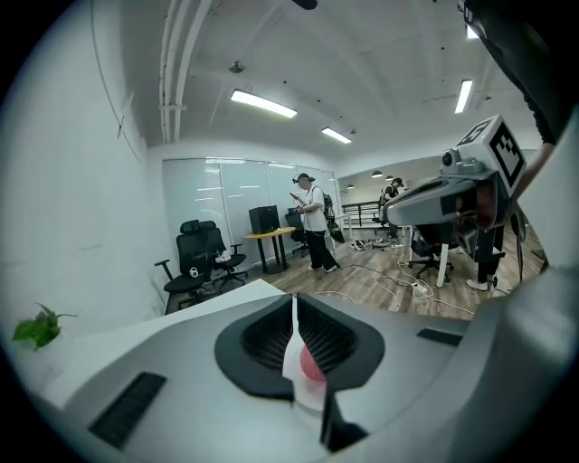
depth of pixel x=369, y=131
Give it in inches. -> 139.5in
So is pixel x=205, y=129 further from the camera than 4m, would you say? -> nope
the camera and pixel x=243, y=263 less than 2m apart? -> nope
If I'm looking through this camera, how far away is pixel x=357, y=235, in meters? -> 4.038m
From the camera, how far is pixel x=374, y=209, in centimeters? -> 463.4cm
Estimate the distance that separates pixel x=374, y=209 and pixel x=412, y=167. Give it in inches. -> 81.2in
